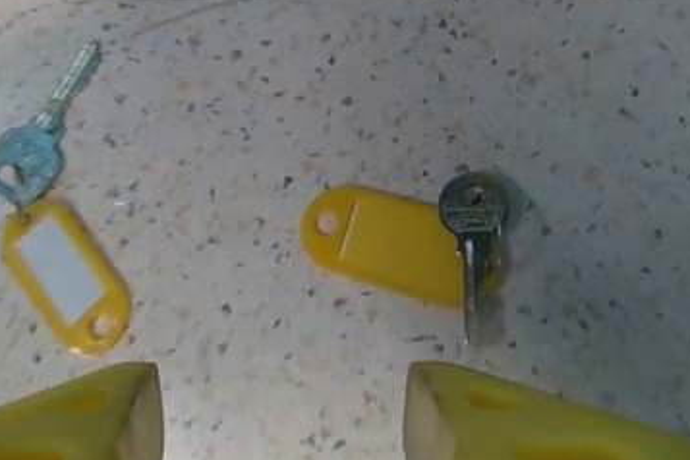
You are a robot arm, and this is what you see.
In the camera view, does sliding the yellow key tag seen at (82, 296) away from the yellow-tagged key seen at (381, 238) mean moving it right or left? Left
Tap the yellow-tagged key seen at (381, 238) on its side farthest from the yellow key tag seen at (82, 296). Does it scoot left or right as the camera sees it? Left
